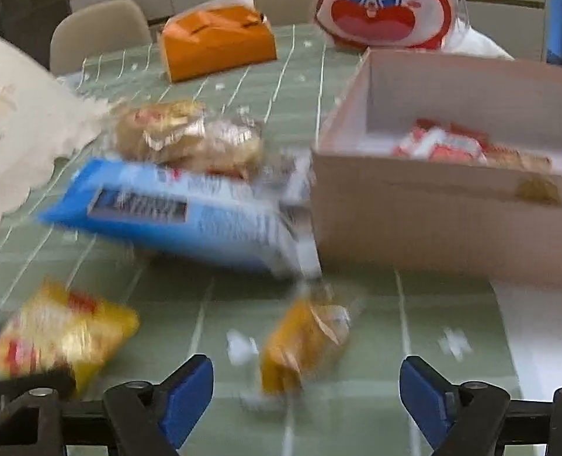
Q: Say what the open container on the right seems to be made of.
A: It seems to be made of cardboard.
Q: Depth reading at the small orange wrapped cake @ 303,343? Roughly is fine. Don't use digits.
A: seventeen centimetres
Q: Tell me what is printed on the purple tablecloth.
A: The covering isn't purple but green, with pale lines and small light star-like or floral marks on it.
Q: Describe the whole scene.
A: Several packaged items, some of which look like snacks, are spread over a green surface with a pattern of pale lines. An open box with a few things inside stands on the right, and two dark gripper fingers reach in at the bottom. The picture is somewhat blurry, and part of a chair can be seen in the background.
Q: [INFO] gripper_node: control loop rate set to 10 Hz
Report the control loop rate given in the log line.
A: The control loop rate is 10 Hz.
